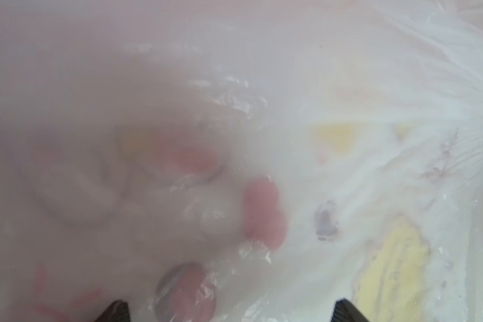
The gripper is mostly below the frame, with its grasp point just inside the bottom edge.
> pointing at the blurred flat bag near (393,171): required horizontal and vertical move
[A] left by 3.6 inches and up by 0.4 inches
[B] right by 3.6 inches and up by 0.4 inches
B
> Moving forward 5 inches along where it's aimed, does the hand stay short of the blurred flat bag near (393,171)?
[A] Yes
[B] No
B
